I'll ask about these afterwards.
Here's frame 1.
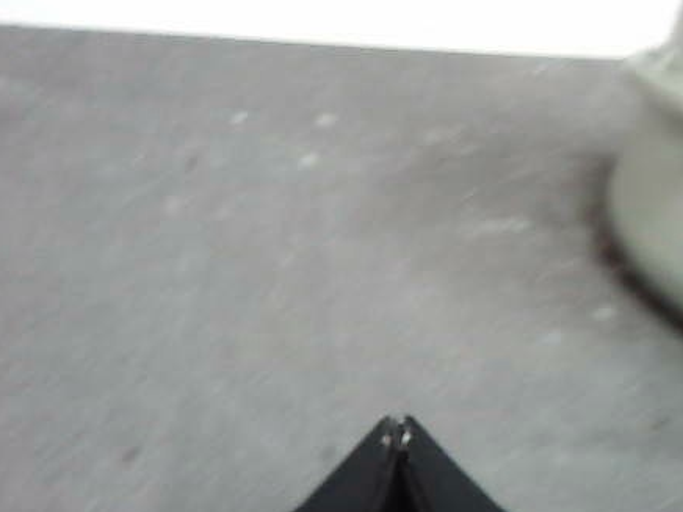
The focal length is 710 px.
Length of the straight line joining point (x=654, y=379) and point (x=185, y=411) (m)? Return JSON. {"answer_m": 0.208}
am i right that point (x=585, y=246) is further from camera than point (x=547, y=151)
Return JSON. {"answer": false}
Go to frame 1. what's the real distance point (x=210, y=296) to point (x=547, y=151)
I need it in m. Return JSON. {"answer_m": 0.302}
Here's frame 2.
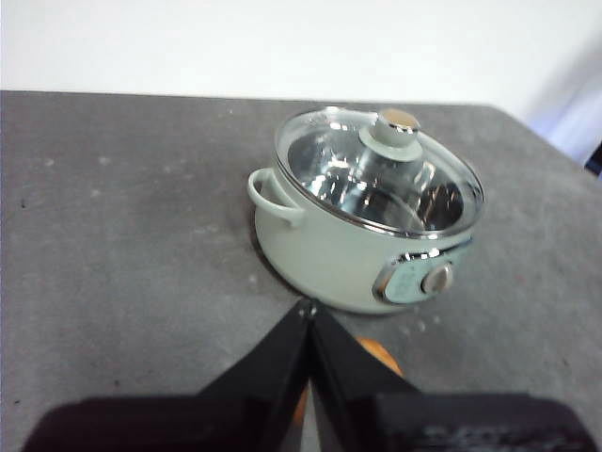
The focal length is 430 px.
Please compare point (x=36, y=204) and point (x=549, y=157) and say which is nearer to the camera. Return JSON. {"answer": "point (x=36, y=204)"}
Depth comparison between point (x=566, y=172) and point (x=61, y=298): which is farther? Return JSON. {"answer": "point (x=566, y=172)"}
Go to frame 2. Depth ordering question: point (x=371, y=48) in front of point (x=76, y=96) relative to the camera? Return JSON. {"answer": false}
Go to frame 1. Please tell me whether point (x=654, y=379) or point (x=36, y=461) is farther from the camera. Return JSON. {"answer": "point (x=654, y=379)"}
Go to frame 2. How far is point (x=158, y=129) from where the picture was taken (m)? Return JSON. {"answer_m": 0.660}
